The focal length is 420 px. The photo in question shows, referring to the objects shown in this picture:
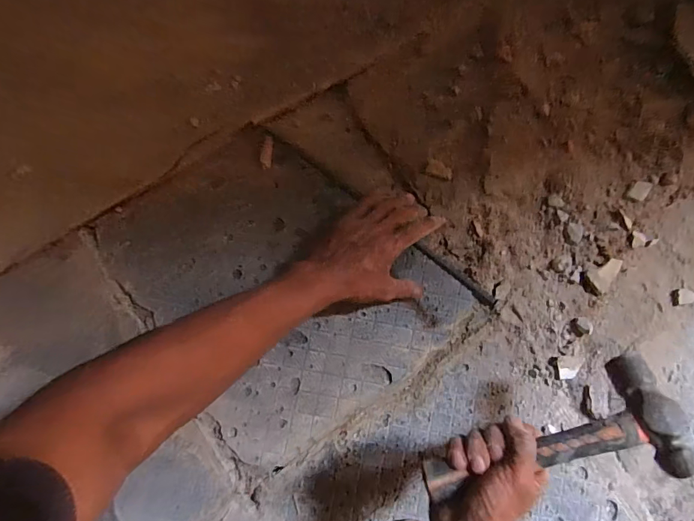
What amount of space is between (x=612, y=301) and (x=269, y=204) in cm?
48.6

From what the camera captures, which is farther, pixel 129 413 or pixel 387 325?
pixel 387 325

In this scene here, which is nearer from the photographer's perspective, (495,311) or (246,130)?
(495,311)

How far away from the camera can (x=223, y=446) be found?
51.1 cm

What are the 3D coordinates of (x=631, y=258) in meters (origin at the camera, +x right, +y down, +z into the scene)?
(0.398, -0.002, 0.549)

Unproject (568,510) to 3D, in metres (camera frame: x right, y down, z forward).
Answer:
(0.284, 0.321, 0.482)

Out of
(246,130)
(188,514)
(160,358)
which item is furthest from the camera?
(246,130)

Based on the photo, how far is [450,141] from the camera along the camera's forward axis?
23.34 inches

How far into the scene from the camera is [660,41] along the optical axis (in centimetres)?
62.0

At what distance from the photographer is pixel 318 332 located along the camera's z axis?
537mm

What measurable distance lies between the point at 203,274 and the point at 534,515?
0.526m

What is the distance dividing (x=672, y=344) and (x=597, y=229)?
0.190 m

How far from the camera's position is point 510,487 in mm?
322

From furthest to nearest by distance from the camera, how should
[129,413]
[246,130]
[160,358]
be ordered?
[246,130]
[160,358]
[129,413]

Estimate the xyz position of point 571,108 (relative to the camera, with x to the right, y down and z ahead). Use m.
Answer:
(0.326, -0.218, 0.599)

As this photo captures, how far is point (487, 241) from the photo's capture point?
0.561 m

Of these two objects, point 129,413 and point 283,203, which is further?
point 283,203

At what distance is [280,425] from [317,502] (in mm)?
103

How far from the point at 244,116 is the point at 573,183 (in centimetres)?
46.3

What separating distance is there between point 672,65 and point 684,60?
0.015 metres

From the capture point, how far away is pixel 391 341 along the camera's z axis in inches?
21.07

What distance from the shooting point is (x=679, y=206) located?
56.8 centimetres

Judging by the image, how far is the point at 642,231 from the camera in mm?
560
